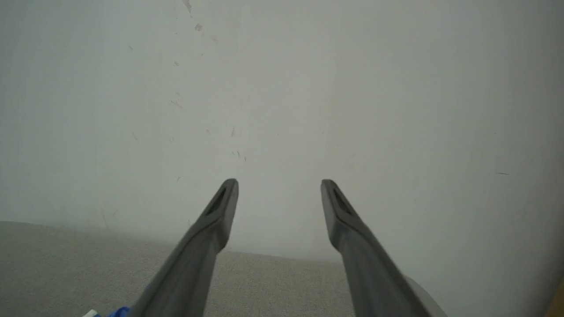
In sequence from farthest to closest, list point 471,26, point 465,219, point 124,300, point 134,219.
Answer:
point 134,219 → point 465,219 → point 471,26 → point 124,300

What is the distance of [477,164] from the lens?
0.487 metres

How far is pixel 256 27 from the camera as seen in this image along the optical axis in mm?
469

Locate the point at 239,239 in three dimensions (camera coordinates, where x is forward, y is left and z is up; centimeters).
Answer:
(59.0, 11.3, -22.3)

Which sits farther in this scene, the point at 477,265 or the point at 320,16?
the point at 477,265

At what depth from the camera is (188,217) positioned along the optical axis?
0.588 meters

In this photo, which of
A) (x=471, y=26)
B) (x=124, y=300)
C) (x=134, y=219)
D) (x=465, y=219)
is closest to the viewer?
(x=124, y=300)

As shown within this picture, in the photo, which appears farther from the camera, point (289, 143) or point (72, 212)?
point (72, 212)

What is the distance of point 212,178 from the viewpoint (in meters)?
0.556

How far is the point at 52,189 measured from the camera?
2.013ft

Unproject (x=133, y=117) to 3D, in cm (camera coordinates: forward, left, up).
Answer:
(53.9, 36.8, 10.1)

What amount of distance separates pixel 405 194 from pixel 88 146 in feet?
2.710

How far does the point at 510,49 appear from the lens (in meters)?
0.433

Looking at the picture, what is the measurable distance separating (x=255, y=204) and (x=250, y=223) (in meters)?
0.057

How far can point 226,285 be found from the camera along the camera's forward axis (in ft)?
1.209

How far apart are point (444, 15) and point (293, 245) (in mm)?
627

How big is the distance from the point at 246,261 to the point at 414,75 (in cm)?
52.9

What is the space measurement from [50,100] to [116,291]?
0.558 meters

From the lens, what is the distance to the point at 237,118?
514 millimetres

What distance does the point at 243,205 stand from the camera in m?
0.562

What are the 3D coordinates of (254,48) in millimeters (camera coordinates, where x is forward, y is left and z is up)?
(479, 59, 241)

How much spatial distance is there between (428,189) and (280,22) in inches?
20.11

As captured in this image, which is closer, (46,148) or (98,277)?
(98,277)
